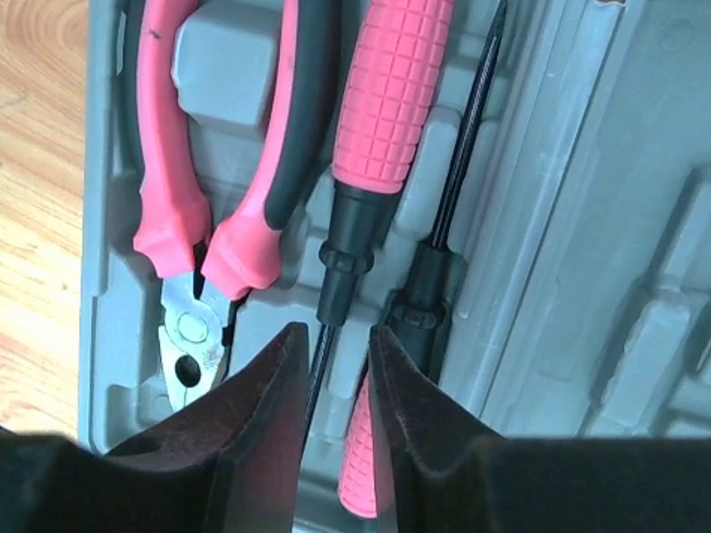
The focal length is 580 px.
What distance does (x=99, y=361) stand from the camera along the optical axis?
0.198 m

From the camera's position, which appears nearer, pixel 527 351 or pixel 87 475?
pixel 87 475

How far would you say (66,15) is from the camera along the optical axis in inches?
7.09

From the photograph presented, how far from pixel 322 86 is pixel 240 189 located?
0.048m

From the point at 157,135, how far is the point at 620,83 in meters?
0.125

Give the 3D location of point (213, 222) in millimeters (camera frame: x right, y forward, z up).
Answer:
(-46, 188, 14)

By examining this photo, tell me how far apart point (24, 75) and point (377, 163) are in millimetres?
126

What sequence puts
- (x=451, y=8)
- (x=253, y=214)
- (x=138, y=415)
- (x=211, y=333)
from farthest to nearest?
(x=138, y=415)
(x=211, y=333)
(x=253, y=214)
(x=451, y=8)

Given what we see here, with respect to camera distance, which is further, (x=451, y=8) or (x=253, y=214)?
(x=253, y=214)

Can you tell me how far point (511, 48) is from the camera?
0.144 meters

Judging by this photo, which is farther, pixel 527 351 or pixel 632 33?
pixel 527 351

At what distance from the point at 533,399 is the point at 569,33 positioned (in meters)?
0.111

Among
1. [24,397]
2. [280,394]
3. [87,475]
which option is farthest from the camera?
[24,397]

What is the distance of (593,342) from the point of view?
176mm

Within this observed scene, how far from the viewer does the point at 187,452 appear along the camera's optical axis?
0.072m

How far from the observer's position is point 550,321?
17.7 cm

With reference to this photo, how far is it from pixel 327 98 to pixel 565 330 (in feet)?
0.324

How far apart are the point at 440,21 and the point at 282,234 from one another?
7.5cm

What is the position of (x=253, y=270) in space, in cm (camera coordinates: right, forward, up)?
(-2.9, 16.9, -0.1)

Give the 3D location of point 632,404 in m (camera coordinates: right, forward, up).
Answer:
(0.081, 0.169, -0.041)

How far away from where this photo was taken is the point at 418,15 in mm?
136

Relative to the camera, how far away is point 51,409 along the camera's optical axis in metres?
0.239

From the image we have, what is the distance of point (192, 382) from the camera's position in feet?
0.638
